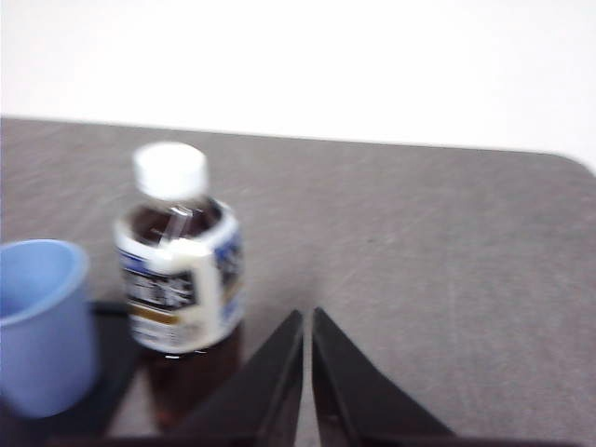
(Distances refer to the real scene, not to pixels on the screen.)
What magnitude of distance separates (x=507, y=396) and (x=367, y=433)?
0.327 metres

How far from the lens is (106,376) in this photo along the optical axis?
0.324 metres

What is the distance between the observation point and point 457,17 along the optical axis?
613 millimetres

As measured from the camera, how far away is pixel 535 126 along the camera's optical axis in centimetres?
69.9

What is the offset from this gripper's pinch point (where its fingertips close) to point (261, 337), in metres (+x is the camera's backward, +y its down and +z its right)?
(-0.246, 0.072, -0.040)

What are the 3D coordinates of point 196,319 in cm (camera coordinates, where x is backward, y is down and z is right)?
(-22.6, 5.3, -5.8)

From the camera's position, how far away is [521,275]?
18.09 inches

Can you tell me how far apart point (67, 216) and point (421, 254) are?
41.7cm

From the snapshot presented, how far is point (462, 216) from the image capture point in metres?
0.550

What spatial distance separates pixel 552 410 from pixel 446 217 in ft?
0.876

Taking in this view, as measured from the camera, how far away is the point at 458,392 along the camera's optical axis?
336mm

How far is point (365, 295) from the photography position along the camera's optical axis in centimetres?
42.0

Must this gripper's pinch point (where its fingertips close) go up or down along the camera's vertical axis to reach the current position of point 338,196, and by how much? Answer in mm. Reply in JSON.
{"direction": "up", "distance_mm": 66}

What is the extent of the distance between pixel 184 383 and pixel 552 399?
28.6cm

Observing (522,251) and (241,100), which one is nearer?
(522,251)

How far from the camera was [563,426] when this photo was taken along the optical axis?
316mm

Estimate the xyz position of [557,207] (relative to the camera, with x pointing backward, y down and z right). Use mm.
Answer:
(-581, -21, 347)

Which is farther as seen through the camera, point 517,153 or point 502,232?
point 517,153

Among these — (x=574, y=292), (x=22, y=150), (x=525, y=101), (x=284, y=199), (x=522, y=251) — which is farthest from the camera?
(x=525, y=101)

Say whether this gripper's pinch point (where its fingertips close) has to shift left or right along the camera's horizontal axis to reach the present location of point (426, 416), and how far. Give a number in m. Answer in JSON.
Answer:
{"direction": "right", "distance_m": 0.019}

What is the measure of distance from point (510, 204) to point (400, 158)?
18.1 cm

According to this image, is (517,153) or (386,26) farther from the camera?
(517,153)

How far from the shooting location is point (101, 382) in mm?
320

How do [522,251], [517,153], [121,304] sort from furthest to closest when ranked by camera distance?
[517,153], [522,251], [121,304]

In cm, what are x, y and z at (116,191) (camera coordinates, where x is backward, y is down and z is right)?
(-55.3, -4.0, -24.7)

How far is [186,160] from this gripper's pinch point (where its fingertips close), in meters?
0.118

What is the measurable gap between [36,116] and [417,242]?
0.668m
